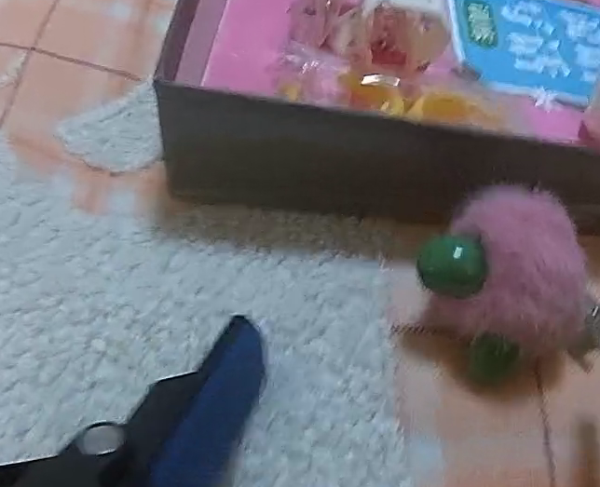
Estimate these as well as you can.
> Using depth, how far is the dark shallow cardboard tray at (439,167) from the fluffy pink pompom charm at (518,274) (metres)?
Around 0.040 metres.
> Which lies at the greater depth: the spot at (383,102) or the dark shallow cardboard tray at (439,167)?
That's the spot at (383,102).
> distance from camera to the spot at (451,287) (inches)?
Approximately 4.7 inches.
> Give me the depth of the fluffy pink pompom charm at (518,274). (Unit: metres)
That's 0.112 metres.
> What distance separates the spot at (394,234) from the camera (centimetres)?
Looks like 15.5 centimetres.
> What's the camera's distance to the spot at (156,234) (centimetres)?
Depth: 14.8 centimetres.
